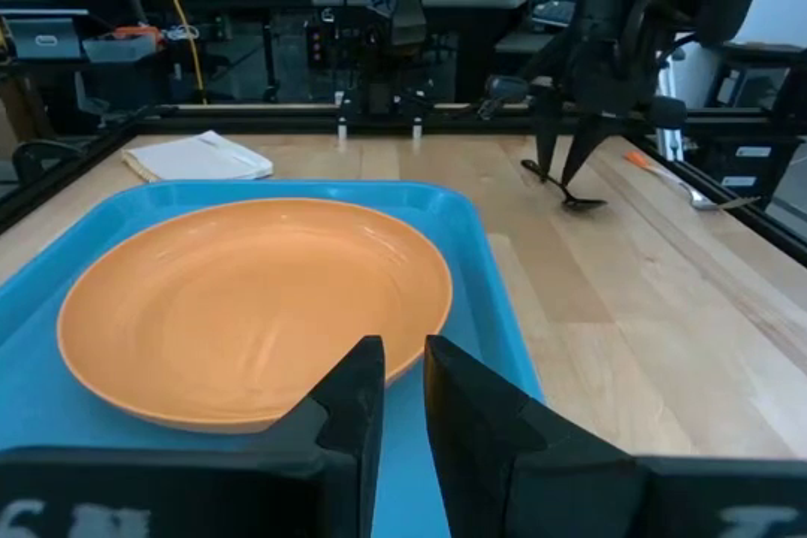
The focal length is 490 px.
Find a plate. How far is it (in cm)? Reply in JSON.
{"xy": [214, 314], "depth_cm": 34.7}
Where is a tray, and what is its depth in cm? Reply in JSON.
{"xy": [9, 398], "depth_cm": 28.2}
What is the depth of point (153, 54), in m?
1.841
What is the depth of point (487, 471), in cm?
6.5
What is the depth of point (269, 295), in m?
0.368
